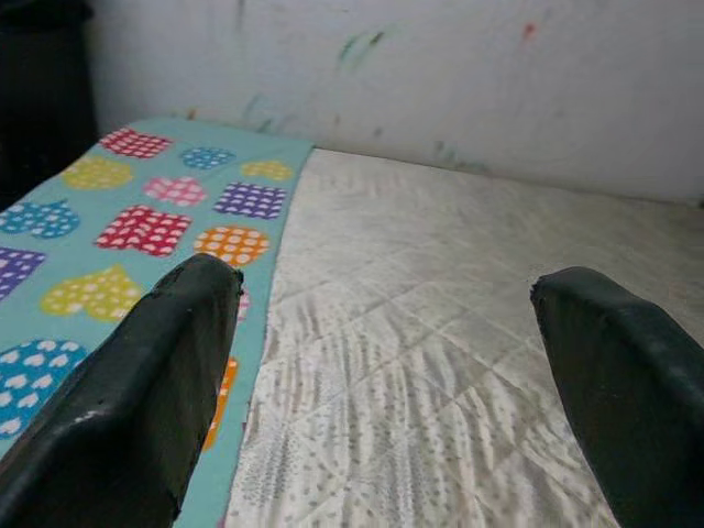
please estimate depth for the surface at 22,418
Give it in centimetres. About 48.9 cm.
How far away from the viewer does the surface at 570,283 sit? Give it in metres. It's roughly 0.090 m from the lens.
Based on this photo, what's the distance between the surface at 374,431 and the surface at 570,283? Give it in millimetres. It comes to 498 mm.
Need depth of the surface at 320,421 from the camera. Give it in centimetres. 54.4 cm from the camera.
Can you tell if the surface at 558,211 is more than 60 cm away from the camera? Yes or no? Yes.
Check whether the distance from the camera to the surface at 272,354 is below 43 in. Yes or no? Yes.
